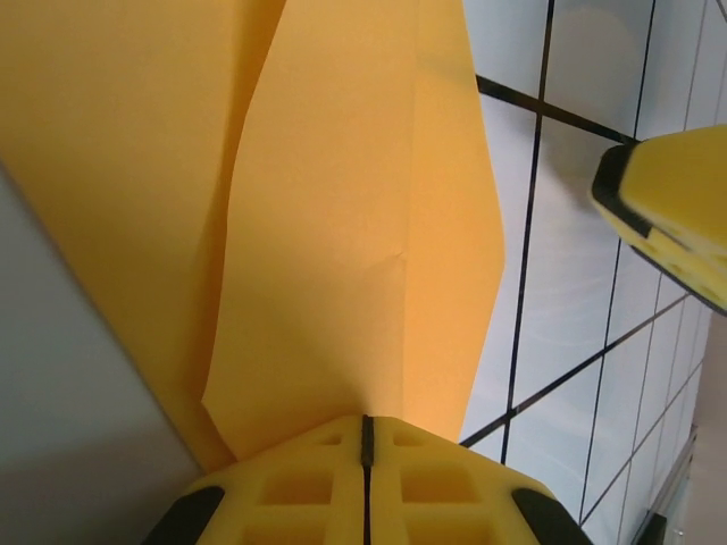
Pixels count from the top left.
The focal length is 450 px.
Tell me how much more distant the spot at (x=477, y=371) is than the spot at (x=148, y=388). No need to be exact. Spell it out.
Sixty-eight millimetres.
From where the camera is, is the spot at (x=348, y=98) the more distant one compared to the spot at (x=668, y=268)? Yes or no?
No.
What's the straight distance from the spot at (x=699, y=295) over to the spot at (x=668, y=268)? No need to be exact. Spell it out.
Fifteen millimetres.
the camera and the spot at (x=682, y=196) less than 40 millimetres apart? Yes or no?
No.
